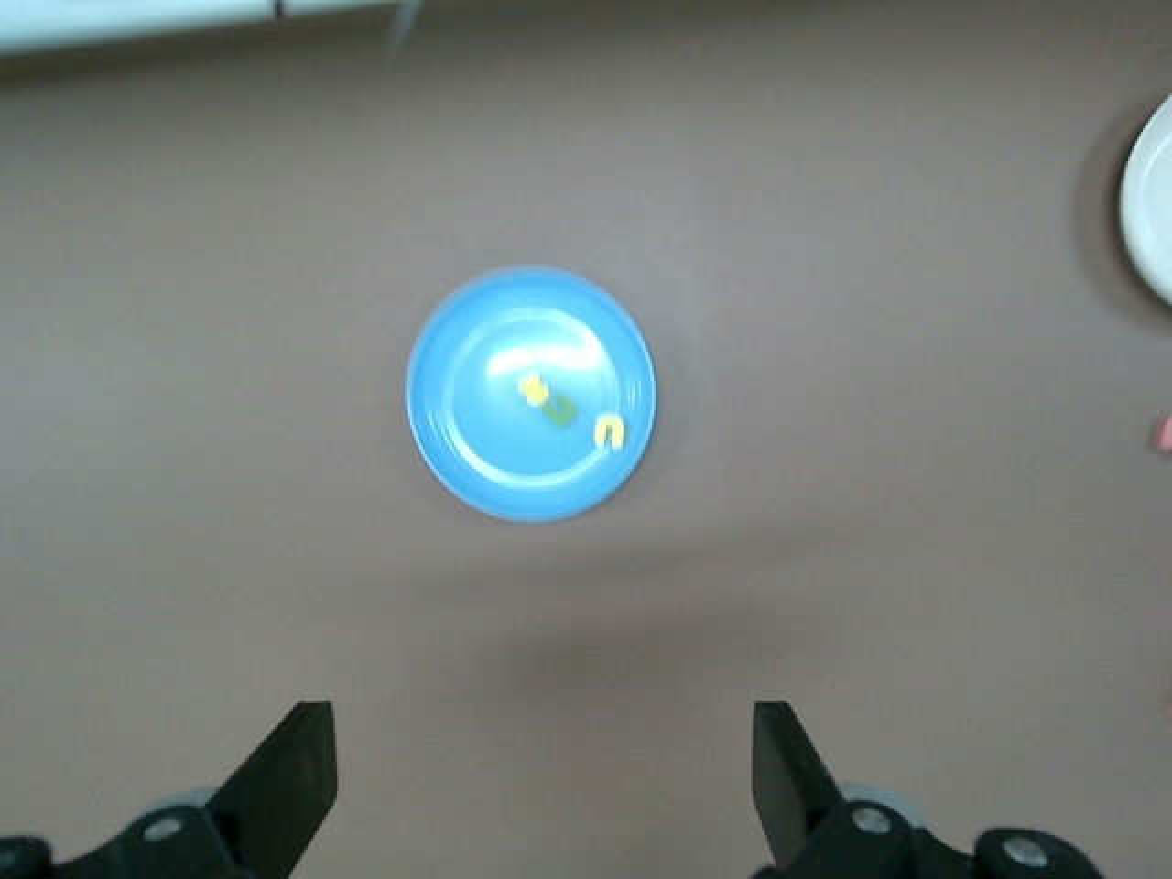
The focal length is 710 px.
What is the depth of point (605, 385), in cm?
57.5
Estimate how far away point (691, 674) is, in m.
0.593
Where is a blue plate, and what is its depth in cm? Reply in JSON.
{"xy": [531, 379], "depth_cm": 57.5}
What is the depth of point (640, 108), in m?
0.567
